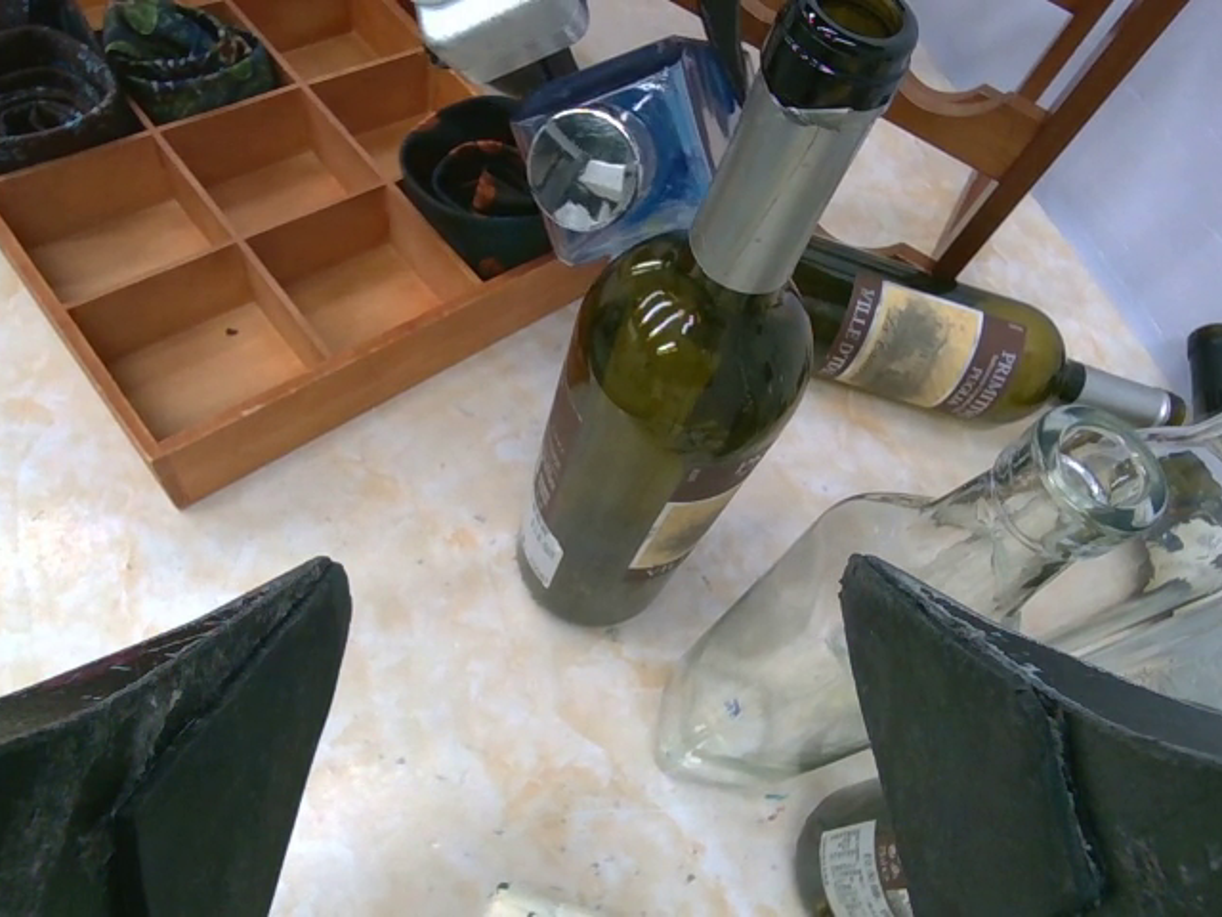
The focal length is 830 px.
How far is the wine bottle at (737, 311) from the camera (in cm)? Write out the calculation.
Real size: about 6.3 cm
Endpoints: (606, 269), (810, 335)
Size in the image = sqrt((810 - 606)^2 + (335 - 269)^2) = 214 px
Depth = focal length * real size / size in the image = 830 * 6.3 / 214 = 24.4 cm
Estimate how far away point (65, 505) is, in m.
0.370
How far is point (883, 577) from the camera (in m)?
0.133
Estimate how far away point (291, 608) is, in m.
0.122
